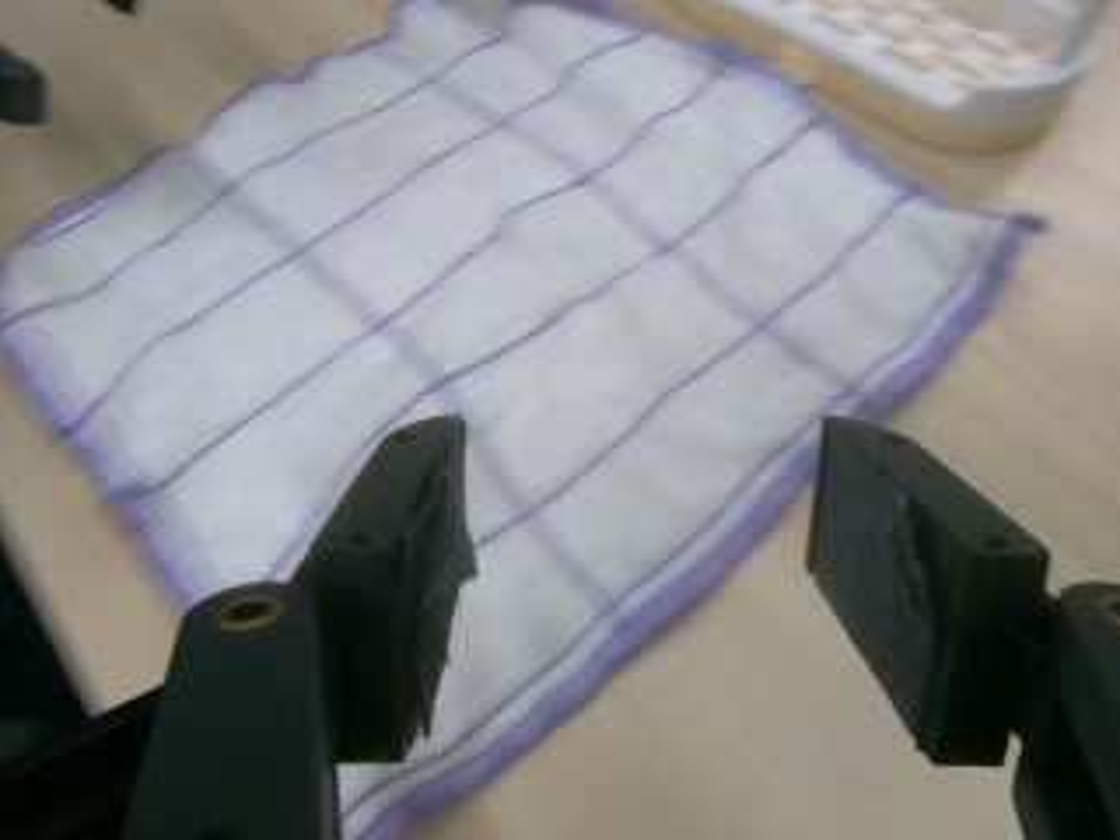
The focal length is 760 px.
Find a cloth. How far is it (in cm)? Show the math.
Pixel: (530, 225)
Edges: (157, 574), (803, 94)
Size in the image = sqrt((803 - 157)^2 + (574 - 94)^2) = 805 px
Real size ≈ 26.8 cm
Depth = focal length * real size / size in the image = 760 * 26.8 / 805 = 25.3 cm
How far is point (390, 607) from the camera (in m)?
0.07
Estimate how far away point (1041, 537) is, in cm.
19.0
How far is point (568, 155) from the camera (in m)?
0.27
